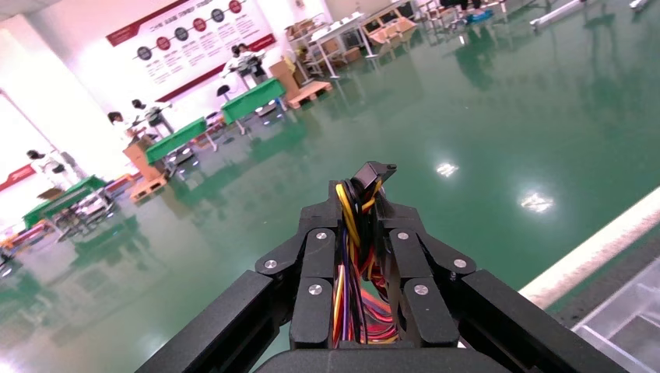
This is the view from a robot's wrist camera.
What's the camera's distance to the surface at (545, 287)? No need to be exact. 14 inches, roughly.
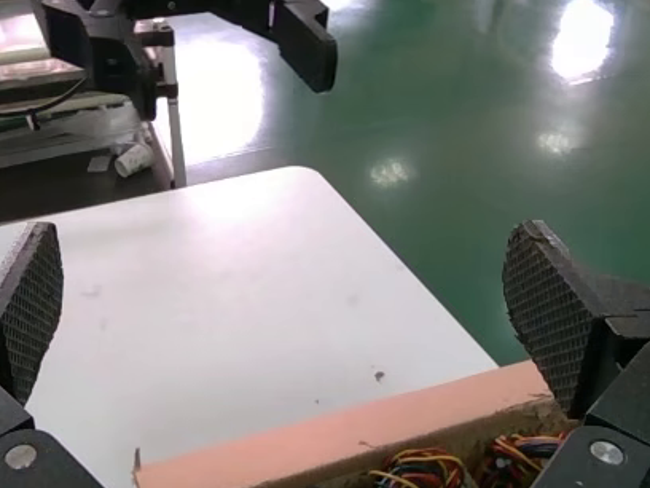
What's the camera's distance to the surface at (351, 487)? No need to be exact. 17 inches, roughly.
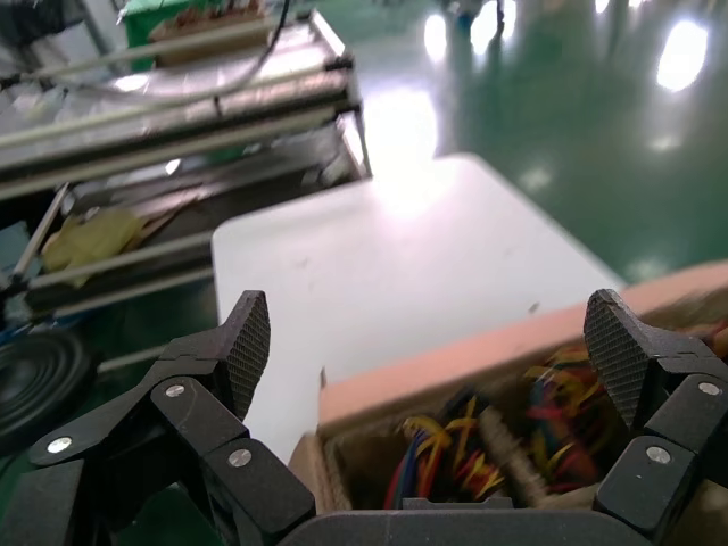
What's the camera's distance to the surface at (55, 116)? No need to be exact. 55 inches, roughly.
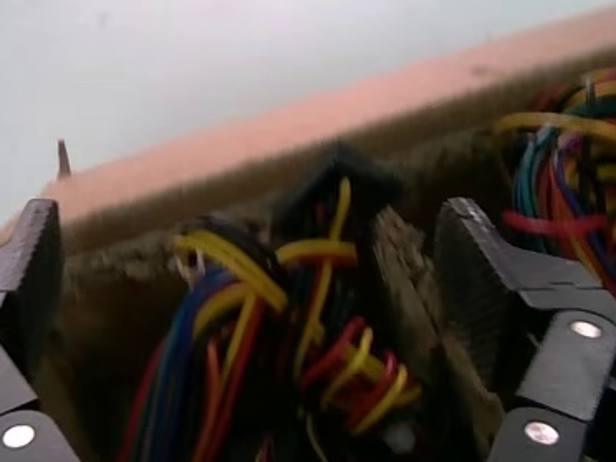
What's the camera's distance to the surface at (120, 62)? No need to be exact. 25 inches, roughly.
